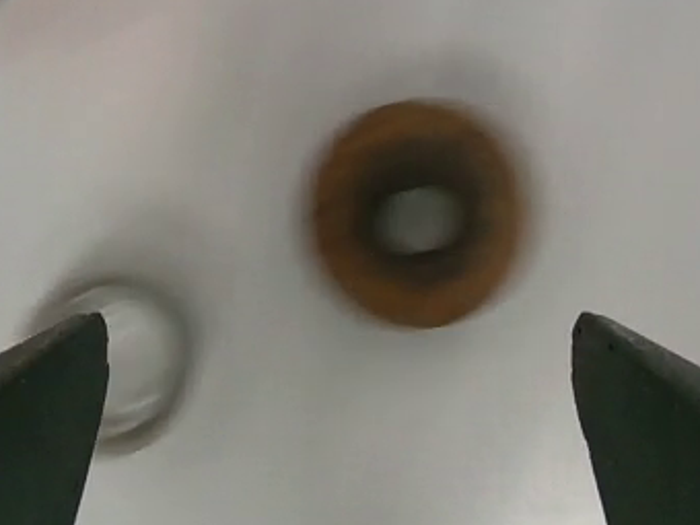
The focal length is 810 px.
Comparing the surface at <136, 77> and the surface at <488, 165>, the more distant object is the surface at <136, 77>.
The surface at <499, 276> is at a depth of 0.34 m.
Seen from the camera, the surface at <507, 116> lies at a depth of 0.37 m.
